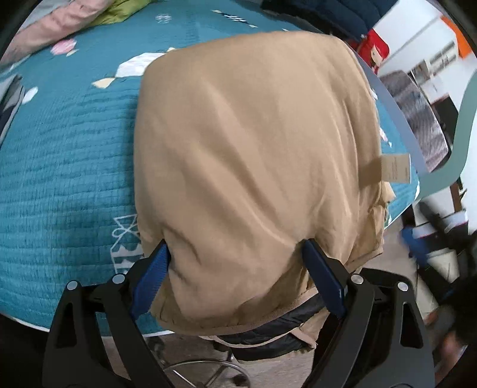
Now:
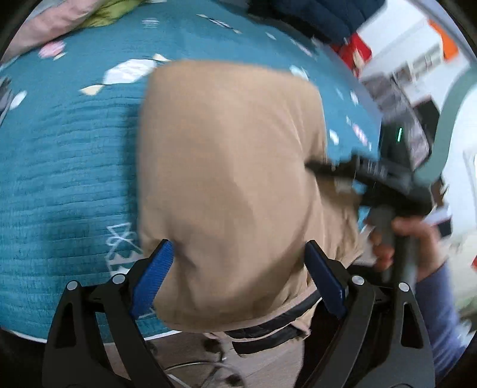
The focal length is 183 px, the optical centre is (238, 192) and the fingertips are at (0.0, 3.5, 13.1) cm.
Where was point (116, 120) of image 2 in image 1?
[127, 111]
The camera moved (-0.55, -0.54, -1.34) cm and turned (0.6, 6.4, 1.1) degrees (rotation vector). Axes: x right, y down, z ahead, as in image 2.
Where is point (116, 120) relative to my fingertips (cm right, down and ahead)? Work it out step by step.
Same point in image 1: (127, 111)
Lens distortion: too large to triangulate
Depth: about 17.4 cm
Right of the camera: about -15.0 cm
Down from the camera: about -8.8 cm
From the fingertips = (right, down, depth) - fingertips = (-15.0, -8.8, 17.4) - (0.0, 3.5, 13.1) = (-15.0, -12.3, 4.3) cm
Would closing now pinch that exact spot? no
